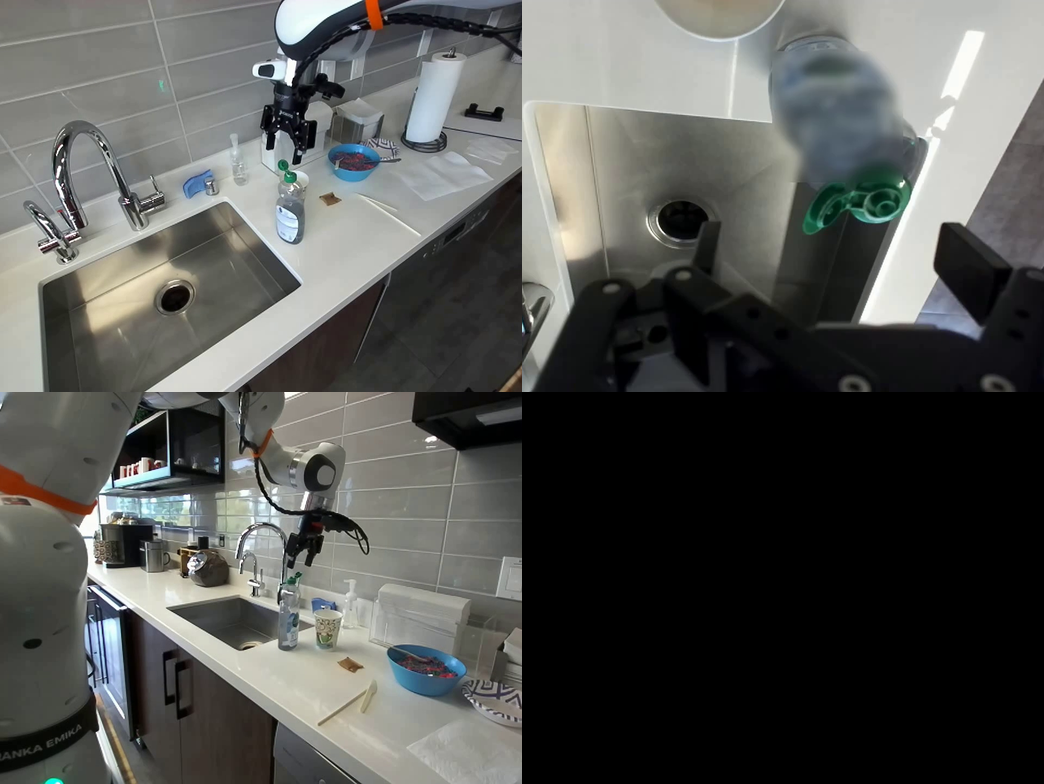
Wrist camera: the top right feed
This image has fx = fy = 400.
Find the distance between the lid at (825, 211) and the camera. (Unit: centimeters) Looks like 17.6 cm.
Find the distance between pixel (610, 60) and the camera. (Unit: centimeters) Roughly 35.2 cm.
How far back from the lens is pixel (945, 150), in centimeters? 44.1 cm, roughly.
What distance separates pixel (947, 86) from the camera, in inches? Maybe 15.7 in.
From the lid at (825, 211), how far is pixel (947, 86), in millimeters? My estimate is 286 mm.
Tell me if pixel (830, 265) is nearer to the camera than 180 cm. Yes
